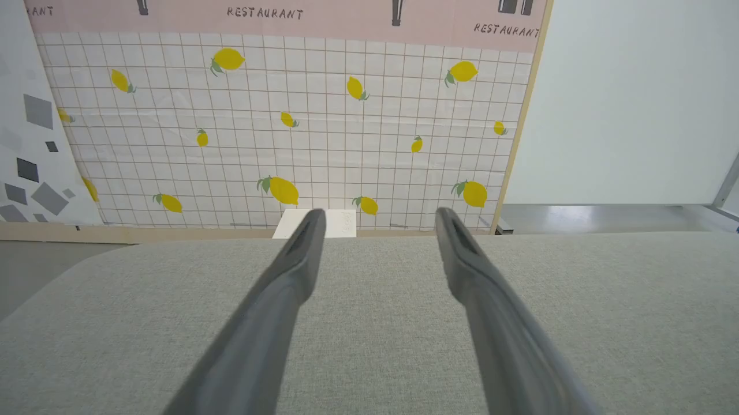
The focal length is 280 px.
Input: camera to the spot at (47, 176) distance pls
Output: 795 mm.
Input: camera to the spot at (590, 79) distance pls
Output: 943 mm.
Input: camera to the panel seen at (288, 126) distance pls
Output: 774 mm.
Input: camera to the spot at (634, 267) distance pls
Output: 323 mm.
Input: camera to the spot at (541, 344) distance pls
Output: 67 mm.
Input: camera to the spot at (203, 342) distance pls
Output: 224 mm.
